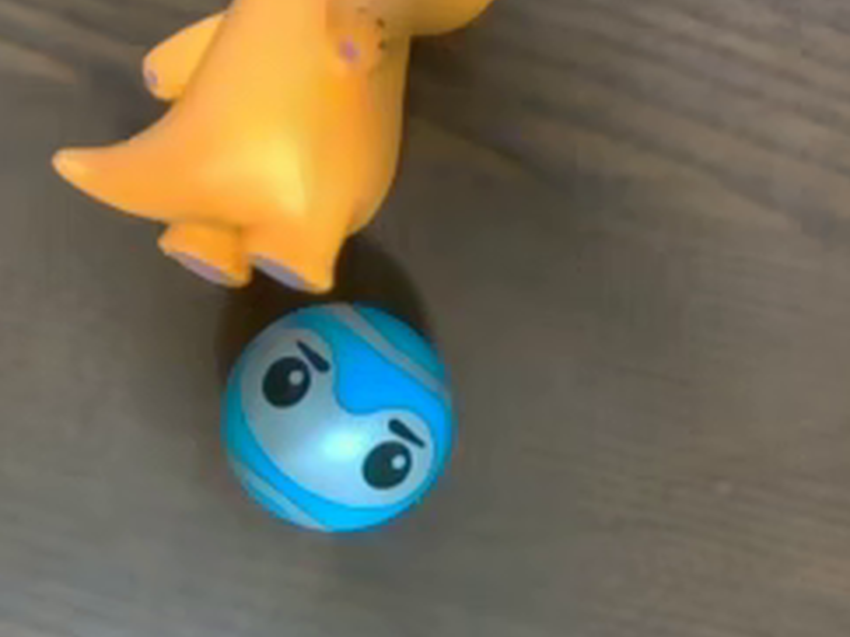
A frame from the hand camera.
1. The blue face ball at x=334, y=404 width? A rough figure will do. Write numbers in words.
six centimetres
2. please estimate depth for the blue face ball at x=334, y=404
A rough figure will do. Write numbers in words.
twenty-seven centimetres
